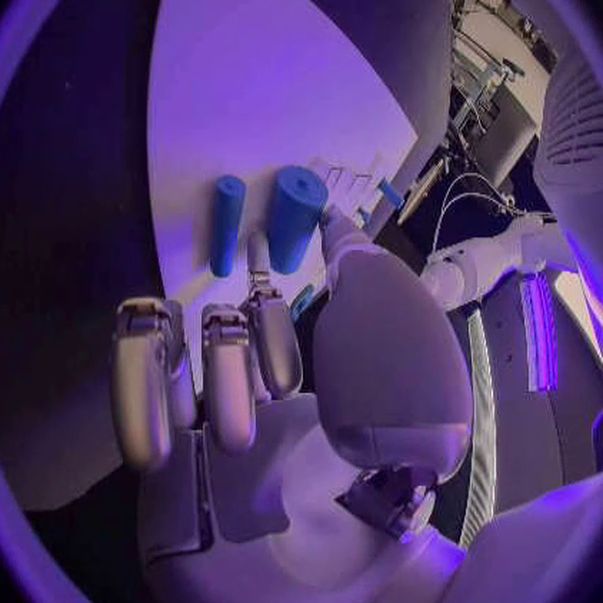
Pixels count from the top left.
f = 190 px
Point <222, 125> — depth in m? Answer in JSON.
=> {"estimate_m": 0.06}
Compute the depth of point <163, 267> in camera coordinates. I need it in m. Answer in JSON.
=> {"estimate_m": 0.09}
Calculate the distance from point <363, 140> to point <287, 132>. I need it in m. Answer in JSON.
=> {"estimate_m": 0.10}
Which is closer to the camera if you compare point <287, 132> and point <363, 140>? Answer in JSON.
=> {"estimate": "point <287, 132>"}
Find the distance between point <169, 202> and point <222, 125>. I need it in m. Answer in JSON.
=> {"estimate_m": 0.04}
Depth of point <289, 260> minus depth of point <169, 202> in m? Answer in JSON.
=> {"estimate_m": 0.07}
